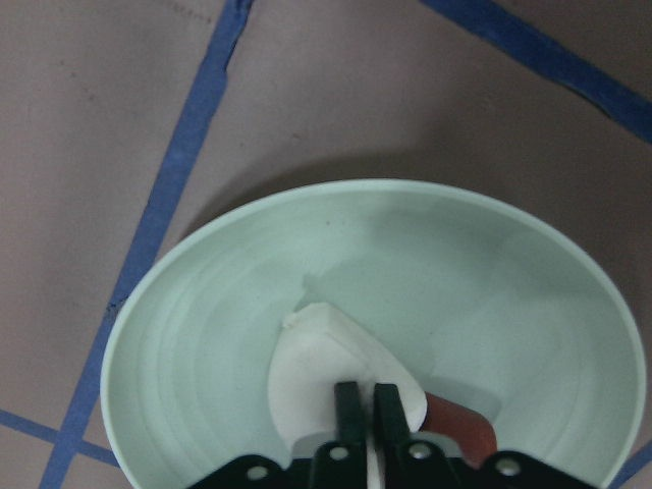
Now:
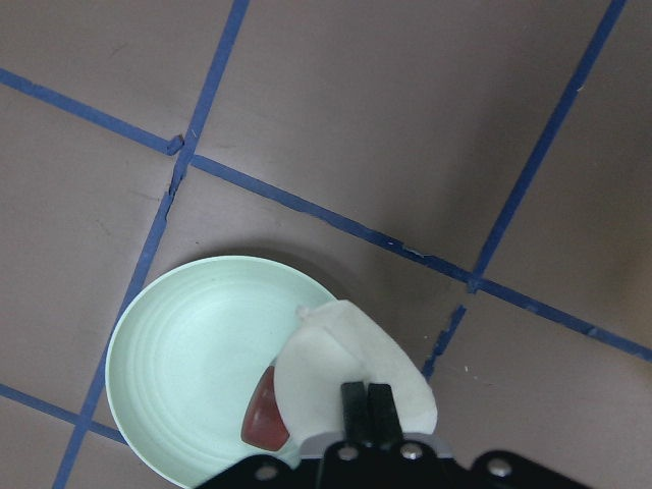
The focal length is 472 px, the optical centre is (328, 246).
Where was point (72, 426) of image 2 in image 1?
[50, 445]
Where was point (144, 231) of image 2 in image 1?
[174, 99]
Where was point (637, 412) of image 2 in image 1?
out of view
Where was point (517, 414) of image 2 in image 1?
out of view
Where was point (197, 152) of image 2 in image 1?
out of view
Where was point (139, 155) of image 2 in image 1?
out of view
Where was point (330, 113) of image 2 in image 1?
out of view
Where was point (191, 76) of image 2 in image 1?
out of view
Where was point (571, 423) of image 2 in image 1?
out of view
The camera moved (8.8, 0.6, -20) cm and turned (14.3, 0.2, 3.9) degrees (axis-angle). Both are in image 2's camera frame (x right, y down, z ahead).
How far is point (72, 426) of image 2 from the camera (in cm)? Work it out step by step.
In image 1: (50, 445)
Lens distortion: small
Corrected for the turn = (50, 445) rotated by (-14.3, -0.2, -3.9) degrees = (23, 628)
Shift in y = 628 - 426 = 202 px
Pixels from centre = 628 - 246 = 382 px
Depth = (focal length · move down - pixels from centre · move ahead) / shift = (472 · 0.6 - 382 · (-20)) / 202 = (283.2 - (-7640)) / 202 = 7923.2 / 202 = 39.2 cm
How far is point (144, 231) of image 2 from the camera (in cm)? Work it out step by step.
In image 1: (174, 99)
Lens distortion: small
Corrected for the turn = (174, 99) rotated by (-14.3, -0.2, -3.9) degrees = (173, 231)
Shift in x = 173 - 144 = 29 px
Pixels from centre = 173 - 328 = -155 px
Depth = (focal length · move right - pixels from centre · move ahead) / shift = (472 · 8.8 - (-155) · (-20)) / 29 = (4153.6 - 3100) / 29 = 1053.6 / 29 = 36.3 cm
